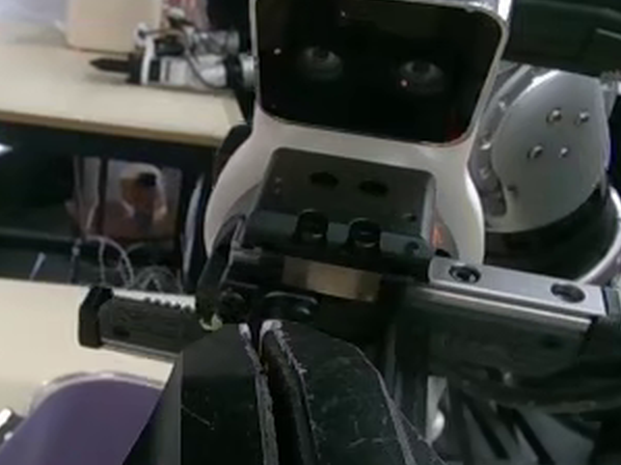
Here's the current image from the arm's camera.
- depth at the spot at pixel x=433, y=36 (inches): 6
- depth to the spot at pixel x=349, y=378 (inches): 3
- far object the spot at pixel x=426, y=181 vs the spot at pixel x=578, y=200: spot at pixel x=578, y=200
- the spot at pixel x=580, y=219 range from camera (inches): 12
- the spot at pixel x=617, y=9 to the spot at pixel x=578, y=200 straight line (inches): 6
